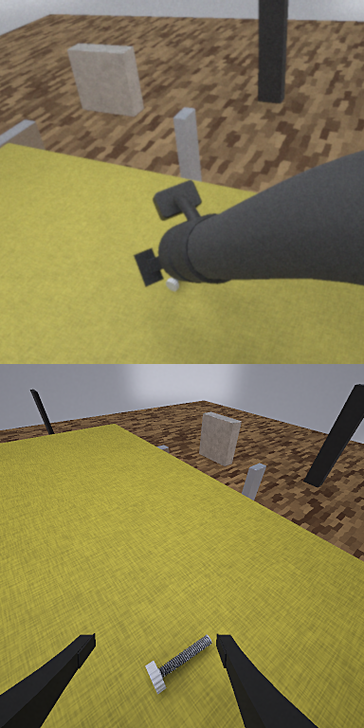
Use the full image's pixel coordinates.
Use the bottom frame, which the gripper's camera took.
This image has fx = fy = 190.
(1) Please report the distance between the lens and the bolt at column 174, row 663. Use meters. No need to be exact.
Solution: Depth: 0.14 meters.
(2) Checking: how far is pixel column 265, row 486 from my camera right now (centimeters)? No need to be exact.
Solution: Roughly 213 centimeters from the viewpoint.
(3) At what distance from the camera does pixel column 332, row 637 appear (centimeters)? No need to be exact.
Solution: About 17 centimeters.
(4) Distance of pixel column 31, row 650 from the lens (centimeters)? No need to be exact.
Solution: 15 centimeters.
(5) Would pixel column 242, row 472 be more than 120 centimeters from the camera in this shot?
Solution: Yes
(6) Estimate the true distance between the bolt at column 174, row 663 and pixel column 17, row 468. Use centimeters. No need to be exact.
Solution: About 43 centimeters, straight-line.
